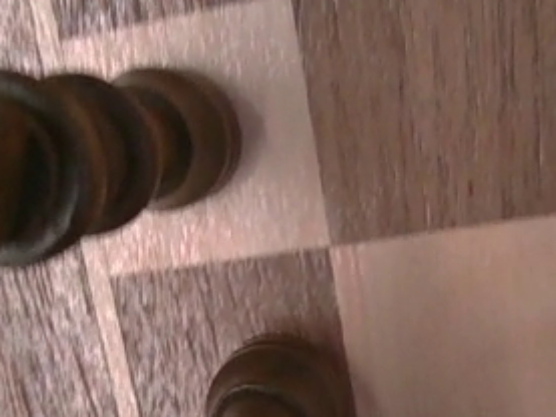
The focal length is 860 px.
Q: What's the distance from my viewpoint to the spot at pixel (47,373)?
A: 11.8 cm
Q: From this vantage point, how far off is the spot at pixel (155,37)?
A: 10.9 cm
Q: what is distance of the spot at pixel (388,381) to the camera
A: 10.9 cm
